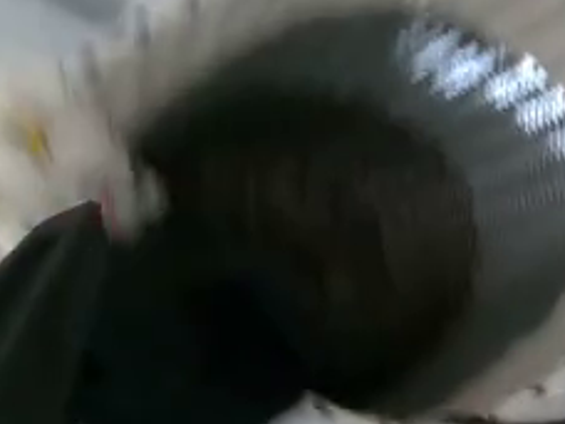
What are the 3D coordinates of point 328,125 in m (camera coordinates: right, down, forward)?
(0.046, -0.087, 0.808)

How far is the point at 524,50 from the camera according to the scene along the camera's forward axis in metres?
0.67

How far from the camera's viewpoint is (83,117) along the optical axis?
0.38 m

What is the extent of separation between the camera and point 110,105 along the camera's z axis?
17.75 inches

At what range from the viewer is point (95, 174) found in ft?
1.26

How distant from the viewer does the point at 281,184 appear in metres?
0.85

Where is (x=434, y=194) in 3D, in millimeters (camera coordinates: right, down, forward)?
(165, -19, 863)

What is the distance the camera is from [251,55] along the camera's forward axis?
0.59 metres

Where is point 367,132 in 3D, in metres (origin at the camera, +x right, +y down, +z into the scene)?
(0.087, -0.081, 0.820)

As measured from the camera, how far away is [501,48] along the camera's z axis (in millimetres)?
679

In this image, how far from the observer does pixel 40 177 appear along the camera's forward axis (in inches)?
13.93

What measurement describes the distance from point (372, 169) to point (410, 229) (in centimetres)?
7.9

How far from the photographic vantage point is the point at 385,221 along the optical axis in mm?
886
